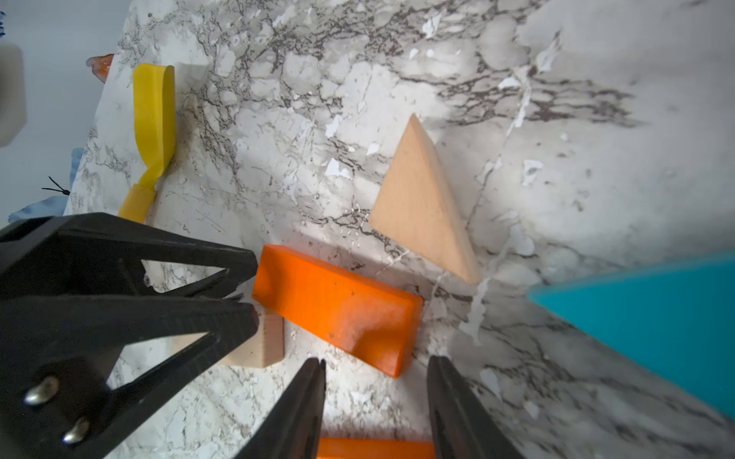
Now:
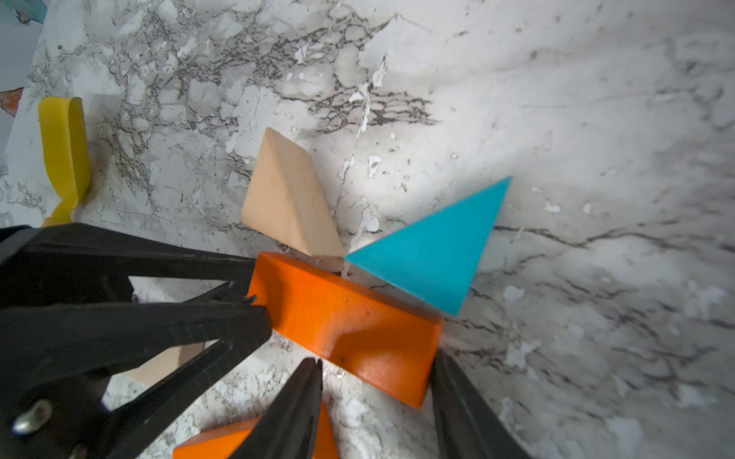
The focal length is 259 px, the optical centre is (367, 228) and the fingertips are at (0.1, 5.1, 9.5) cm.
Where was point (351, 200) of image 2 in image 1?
[494, 211]
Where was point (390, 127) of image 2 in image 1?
[561, 124]
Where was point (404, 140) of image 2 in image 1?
[582, 144]
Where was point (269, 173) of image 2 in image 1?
[415, 172]
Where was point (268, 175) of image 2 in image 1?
[413, 175]
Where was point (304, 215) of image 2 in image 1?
[456, 230]
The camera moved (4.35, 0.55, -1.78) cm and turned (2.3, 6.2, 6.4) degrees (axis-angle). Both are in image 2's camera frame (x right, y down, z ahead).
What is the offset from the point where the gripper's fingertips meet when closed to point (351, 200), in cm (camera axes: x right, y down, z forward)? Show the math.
In image 1: (494, 211)
Lens distortion: small
Corrected for the turn = (494, 211) rotated by (-2.3, -6.2, -6.4) degrees = (459, 210)
Shift in x = 459 - 351 = 108 px
Pixels from centre = 459 - 367 = 92 px
Depth = (focal length * move right - pixels from centre * move ahead) / shift = (259 * 4.35 - 92 * (-1.78)) / 108 = (1126.65 - (-163.76)) / 108 = 1290.41 / 108 = 11.9 cm
Right of the camera = (x - centre x) * depth / focal length = (351 - 367) * 11.9 / 259 = -0.7 cm
Down from the camera = (y - centre y) * depth / focal length = (200 - 228) * 11.9 / 259 = -1.3 cm
Offset = (right, down, depth) - fingertips = (-0.7, -1.3, 11.9) - (0.1, 5.1, 9.5) = (-0.8, -6.4, 2.4) cm
Between the fingers? no
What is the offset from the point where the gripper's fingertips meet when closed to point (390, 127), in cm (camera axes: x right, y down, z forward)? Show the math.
In image 1: (561, 124)
Lens distortion: small
Corrected for the turn = (561, 124) rotated by (-2.3, -6.2, -6.4) degrees = (507, 125)
Shift in x = 507 - 390 = 117 px
Pixels from centre = 507 - 367 = 140 px
Depth = (focal length * move right - pixels from centre * move ahead) / shift = (259 * 4.35 - 140 * (-1.78)) / 117 = (1126.65 - (-249.2)) / 117 = 1375.85 / 117 = 11.8 cm
Right of the camera ≈ 1.1 cm
Down from the camera ≈ -4.3 cm
Offset = (right, down, depth) - fingertips = (1.1, -4.3, 11.8) - (0.1, 5.1, 9.5) = (1.0, -9.4, 2.3) cm
Between the fingers? no
